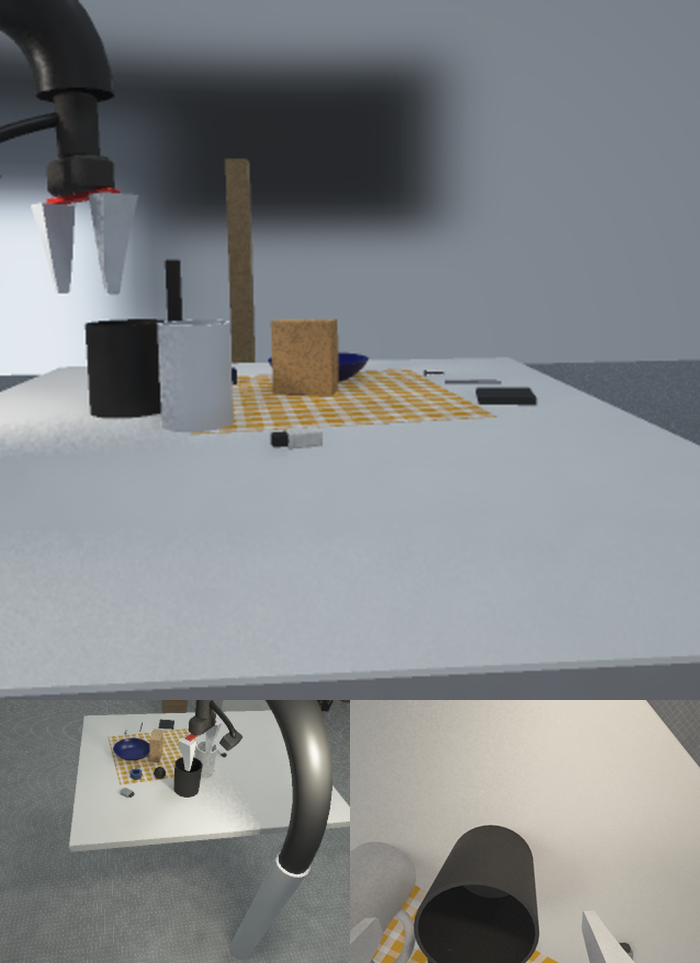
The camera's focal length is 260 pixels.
remaining gripper advance to the mug near (481, 908)	4.3 in
the mug near (481, 908) horizontal offset from tool tip	Left by 0.8 in
